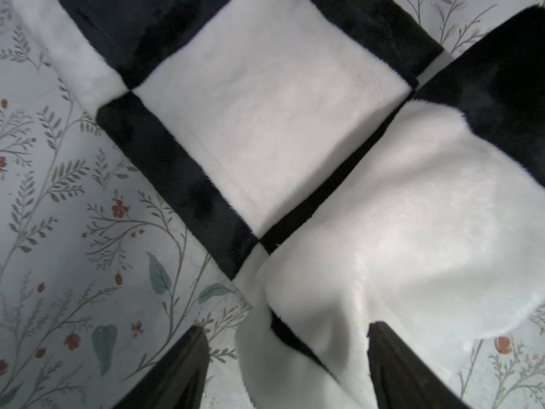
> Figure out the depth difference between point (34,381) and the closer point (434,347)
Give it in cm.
7.1
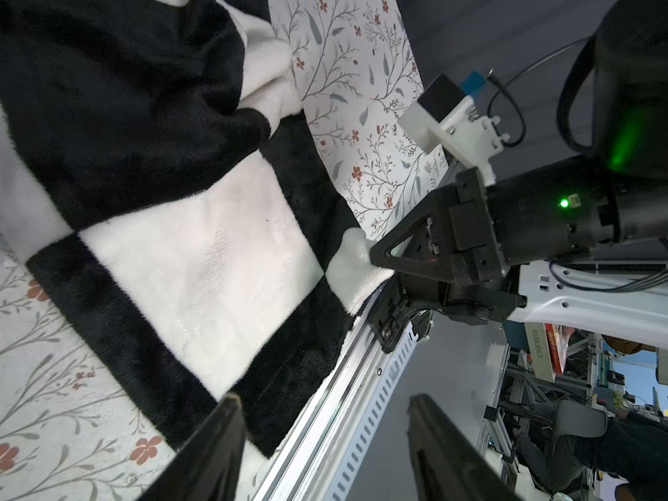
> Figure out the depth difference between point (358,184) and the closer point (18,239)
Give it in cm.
21.9
